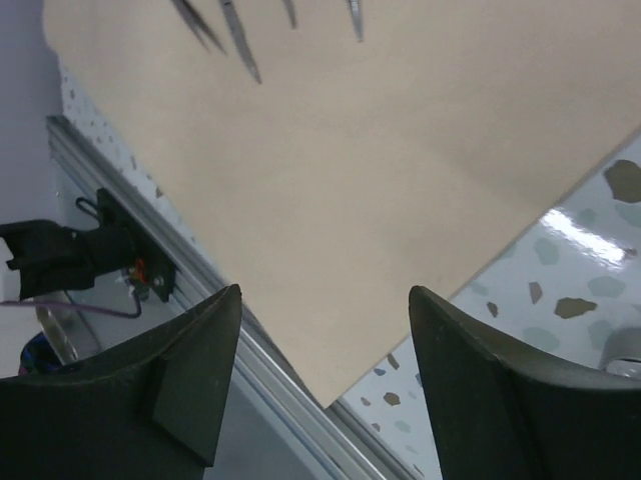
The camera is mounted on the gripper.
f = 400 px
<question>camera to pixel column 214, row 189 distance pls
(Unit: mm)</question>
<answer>393</answer>
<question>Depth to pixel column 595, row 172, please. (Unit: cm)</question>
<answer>18.6</answer>
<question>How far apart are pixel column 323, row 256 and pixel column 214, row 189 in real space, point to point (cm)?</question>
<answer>14.6</answer>
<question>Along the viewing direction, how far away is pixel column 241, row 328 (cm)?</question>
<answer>44.0</answer>
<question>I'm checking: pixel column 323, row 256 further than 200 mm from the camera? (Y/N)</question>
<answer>Y</answer>
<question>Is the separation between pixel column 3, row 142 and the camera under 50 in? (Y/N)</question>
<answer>Y</answer>
